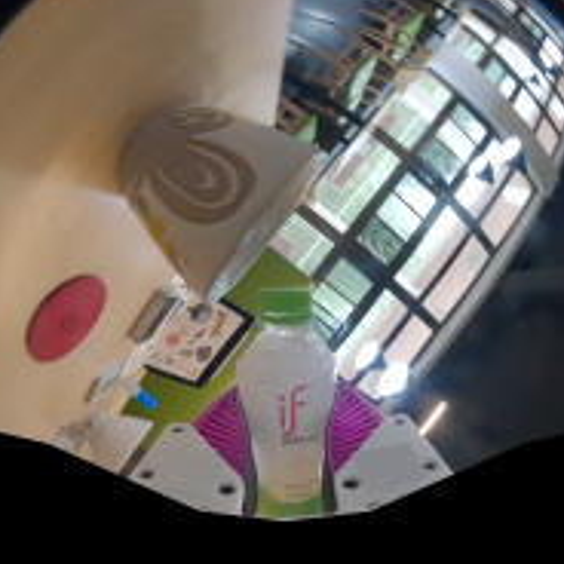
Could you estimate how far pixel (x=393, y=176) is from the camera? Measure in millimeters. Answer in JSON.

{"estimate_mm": 2832}

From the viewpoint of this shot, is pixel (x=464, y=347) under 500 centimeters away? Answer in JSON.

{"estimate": true}

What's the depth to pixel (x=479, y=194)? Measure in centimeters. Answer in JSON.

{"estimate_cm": 266.4}

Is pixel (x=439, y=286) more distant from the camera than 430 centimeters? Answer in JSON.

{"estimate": false}

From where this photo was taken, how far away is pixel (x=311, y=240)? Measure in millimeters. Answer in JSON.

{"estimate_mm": 3101}

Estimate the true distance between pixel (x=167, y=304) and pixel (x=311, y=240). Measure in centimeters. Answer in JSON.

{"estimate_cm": 284.0}

